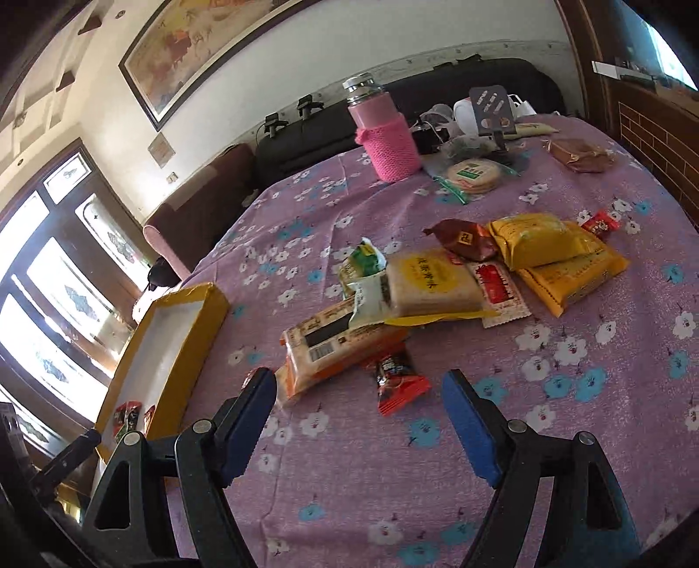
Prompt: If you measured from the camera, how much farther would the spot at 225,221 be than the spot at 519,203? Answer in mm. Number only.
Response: 1213

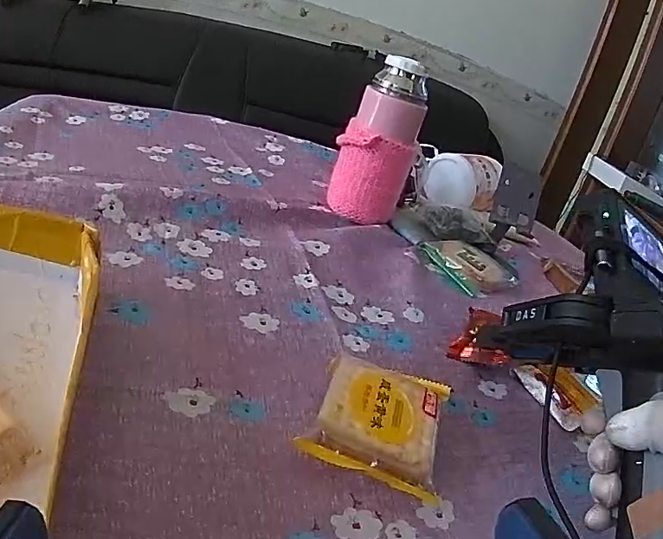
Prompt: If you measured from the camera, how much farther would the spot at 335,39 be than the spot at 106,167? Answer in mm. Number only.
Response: 1177

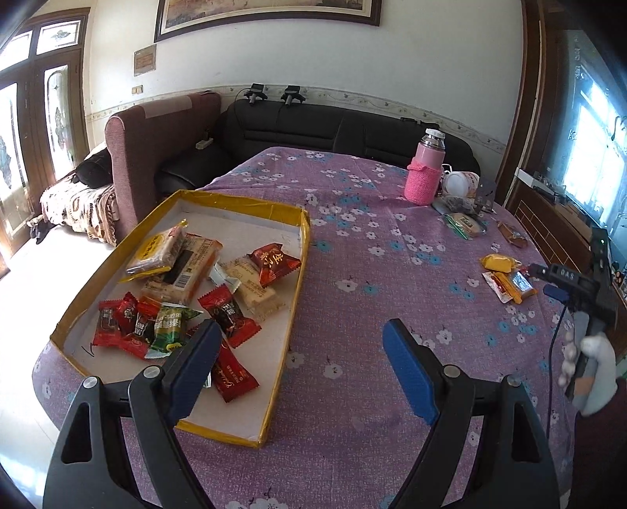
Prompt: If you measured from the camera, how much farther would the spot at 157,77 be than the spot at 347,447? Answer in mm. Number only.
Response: 1291

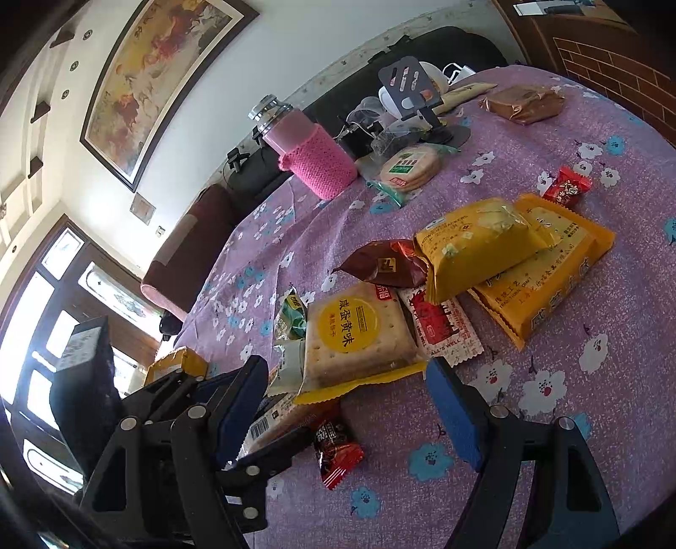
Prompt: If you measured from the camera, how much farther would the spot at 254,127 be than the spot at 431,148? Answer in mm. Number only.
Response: 1103

